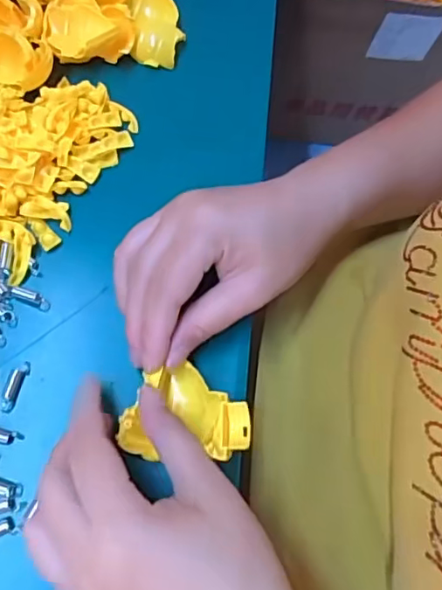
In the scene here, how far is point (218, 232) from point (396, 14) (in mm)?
738

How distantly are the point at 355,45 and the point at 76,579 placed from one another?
0.889 meters

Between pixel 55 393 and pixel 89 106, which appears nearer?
pixel 55 393

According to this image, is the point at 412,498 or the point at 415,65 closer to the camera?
the point at 412,498

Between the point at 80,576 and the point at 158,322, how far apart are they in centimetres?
11.2

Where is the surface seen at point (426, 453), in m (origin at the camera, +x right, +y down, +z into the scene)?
(0.084, 0.063, 0.248)

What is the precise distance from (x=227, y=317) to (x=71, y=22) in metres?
0.230

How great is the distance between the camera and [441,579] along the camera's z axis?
22.5 cm

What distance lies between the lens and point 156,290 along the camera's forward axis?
0.908ft

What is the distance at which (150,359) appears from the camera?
11.28 inches

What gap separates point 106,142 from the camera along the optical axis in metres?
0.339

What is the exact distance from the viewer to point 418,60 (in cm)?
92.4

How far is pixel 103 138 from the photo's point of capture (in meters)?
0.341

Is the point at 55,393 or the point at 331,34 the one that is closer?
the point at 55,393

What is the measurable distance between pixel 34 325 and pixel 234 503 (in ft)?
0.486

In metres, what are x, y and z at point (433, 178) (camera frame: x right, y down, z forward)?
(0.135, -0.078, 0.353)

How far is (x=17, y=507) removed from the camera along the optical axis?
0.295 meters

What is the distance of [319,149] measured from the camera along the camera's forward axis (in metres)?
1.268

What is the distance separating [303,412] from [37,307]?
16.4 centimetres

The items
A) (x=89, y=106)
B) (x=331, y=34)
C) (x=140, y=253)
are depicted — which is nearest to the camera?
(x=140, y=253)

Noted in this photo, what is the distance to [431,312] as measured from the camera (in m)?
0.250

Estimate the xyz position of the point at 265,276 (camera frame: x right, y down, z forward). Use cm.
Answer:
(2.2, -1.2, 28.6)

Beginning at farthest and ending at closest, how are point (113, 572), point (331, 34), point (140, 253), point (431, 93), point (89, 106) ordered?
point (331, 34)
point (431, 93)
point (89, 106)
point (140, 253)
point (113, 572)
